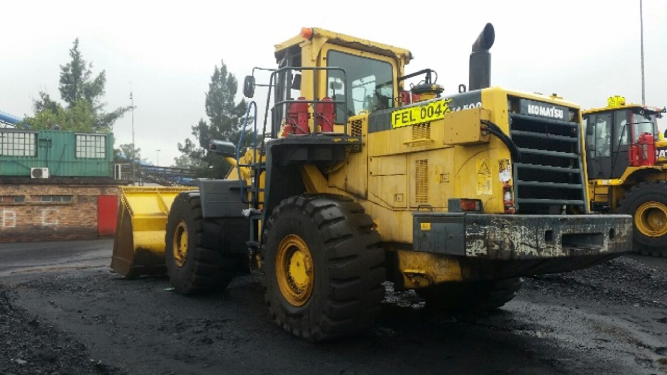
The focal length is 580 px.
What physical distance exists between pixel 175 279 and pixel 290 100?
10.2 ft

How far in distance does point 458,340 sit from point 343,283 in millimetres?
1439

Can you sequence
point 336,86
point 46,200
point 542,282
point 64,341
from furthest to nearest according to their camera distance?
point 46,200 → point 542,282 → point 336,86 → point 64,341

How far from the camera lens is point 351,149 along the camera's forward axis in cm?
592

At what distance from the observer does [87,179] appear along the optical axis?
2334 centimetres

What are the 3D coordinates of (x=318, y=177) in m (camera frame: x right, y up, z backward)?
(-0.16, 0.11, -6.24)

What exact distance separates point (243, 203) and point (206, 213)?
0.47m

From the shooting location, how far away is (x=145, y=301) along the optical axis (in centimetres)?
735

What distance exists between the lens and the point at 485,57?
532 centimetres

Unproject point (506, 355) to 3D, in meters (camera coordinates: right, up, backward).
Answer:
(1.50, -1.45, -5.06)

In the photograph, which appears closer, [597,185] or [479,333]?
[479,333]

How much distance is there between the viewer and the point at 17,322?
6.00 m

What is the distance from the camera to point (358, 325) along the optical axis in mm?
5023

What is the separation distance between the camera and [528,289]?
8523 millimetres

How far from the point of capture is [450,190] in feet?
16.1

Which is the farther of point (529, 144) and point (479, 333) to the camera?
point (479, 333)

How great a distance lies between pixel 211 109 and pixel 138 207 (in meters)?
44.1

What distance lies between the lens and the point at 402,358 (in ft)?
16.2

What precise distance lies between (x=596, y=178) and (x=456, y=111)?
9.78m

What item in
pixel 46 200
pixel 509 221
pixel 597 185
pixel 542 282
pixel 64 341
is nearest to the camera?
pixel 509 221

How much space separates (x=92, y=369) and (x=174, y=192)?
5673 mm

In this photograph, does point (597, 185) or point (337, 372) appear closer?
point (337, 372)

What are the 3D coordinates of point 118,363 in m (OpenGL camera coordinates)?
(-1.76, -1.44, -4.77)
